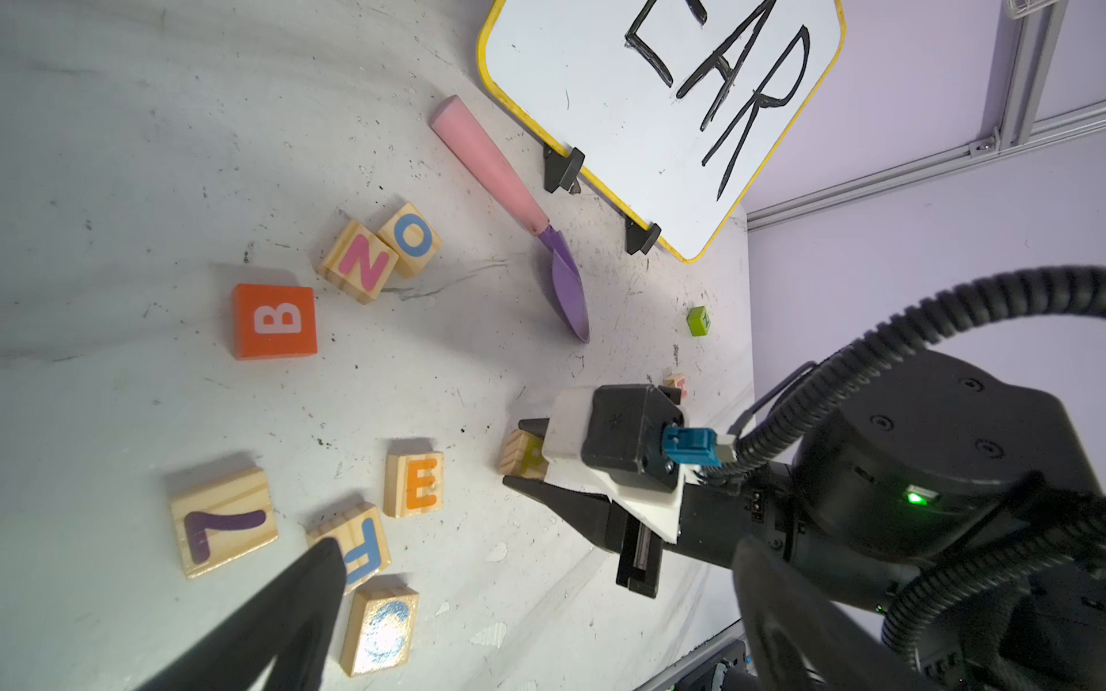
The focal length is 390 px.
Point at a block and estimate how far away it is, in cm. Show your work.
Location: (224, 521)
Opposite edges: (209, 483), (237, 557)
Size in pixels = √((237 − 209)² + (557 − 483)²) = 79 px
Physical size ≈ 3.0 cm
Depth = focal length × physical size ÷ size in pixels = 390 × 3.0 ÷ 79 = 14.8 cm
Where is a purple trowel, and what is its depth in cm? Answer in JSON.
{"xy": [455, 123], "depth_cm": 25.2}
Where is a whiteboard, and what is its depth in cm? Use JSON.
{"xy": [612, 75], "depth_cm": 31.9}
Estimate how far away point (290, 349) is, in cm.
17.5
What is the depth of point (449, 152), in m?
0.272
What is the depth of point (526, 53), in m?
0.279
